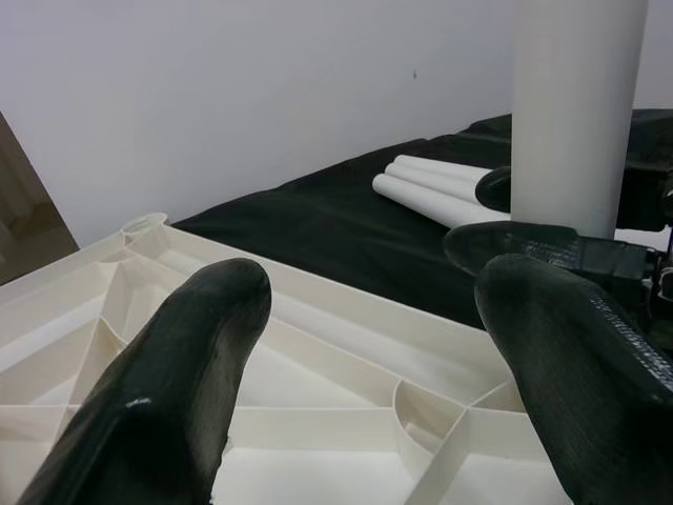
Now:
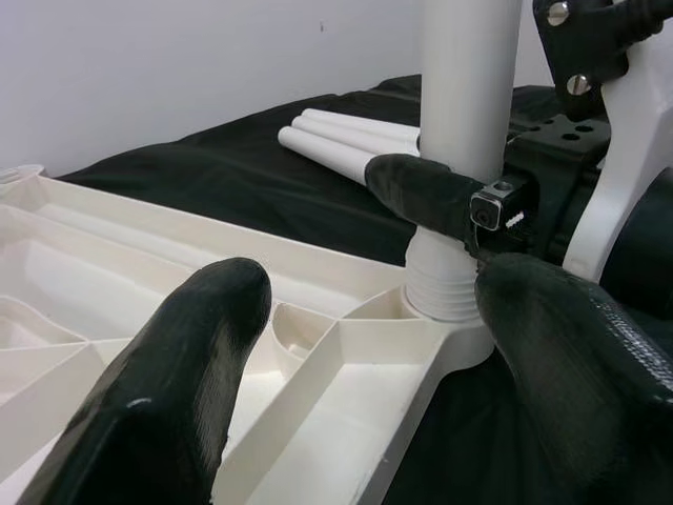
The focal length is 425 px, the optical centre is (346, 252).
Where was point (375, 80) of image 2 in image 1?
[465, 123]
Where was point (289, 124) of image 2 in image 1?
[383, 171]
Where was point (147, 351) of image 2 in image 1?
on the gripper
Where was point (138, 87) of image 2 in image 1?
[245, 142]
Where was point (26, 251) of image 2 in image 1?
[150, 296]
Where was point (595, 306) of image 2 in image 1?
on the gripper
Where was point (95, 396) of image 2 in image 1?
on the gripper
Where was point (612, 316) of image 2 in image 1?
on the gripper
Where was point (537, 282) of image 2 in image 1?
on the gripper
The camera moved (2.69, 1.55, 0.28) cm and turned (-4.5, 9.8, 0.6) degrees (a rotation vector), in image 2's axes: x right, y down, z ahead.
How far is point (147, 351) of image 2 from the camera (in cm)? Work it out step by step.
Same point in image 1: it moves with the camera, so can't triangulate
Depth by eye ≈ 6.1 cm
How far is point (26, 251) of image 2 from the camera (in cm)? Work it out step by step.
Same point in image 1: (150, 296)
Lens distortion: too large to triangulate
Depth by eye ≈ 37.6 cm
